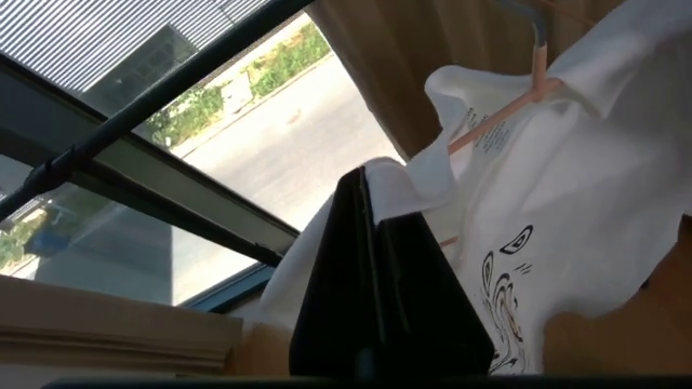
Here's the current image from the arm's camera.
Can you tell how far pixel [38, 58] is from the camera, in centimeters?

about 66.0 cm

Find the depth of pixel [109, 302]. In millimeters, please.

about 1103 mm

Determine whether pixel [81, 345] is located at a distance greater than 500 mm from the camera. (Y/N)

Y

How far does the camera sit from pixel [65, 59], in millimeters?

about 673 mm

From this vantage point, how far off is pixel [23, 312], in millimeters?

about 931 mm

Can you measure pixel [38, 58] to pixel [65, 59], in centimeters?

about 4.1 cm

